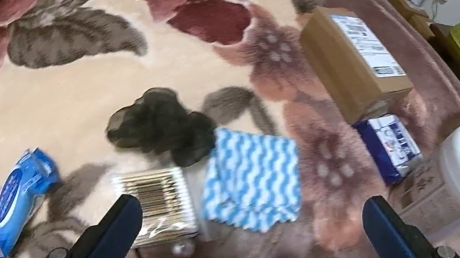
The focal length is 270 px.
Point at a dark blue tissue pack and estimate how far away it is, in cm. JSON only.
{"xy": [391, 147], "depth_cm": 32.8}
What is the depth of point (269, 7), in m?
0.447
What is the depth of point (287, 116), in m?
0.329
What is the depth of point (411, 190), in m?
0.261
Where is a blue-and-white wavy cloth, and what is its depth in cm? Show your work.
Position in the image: (251, 180)
Endpoints: (246, 229), (260, 134)
Apparent size = √((260 - 246)² + (229 - 134)²) = 96 px
Real size ≈ 9.8 cm
Distance from the camera = focal length · real size / apparent size = 270 · 9.8 / 96 = 27.6 cm
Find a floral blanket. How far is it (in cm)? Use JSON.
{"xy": [76, 16], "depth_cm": 34.6}
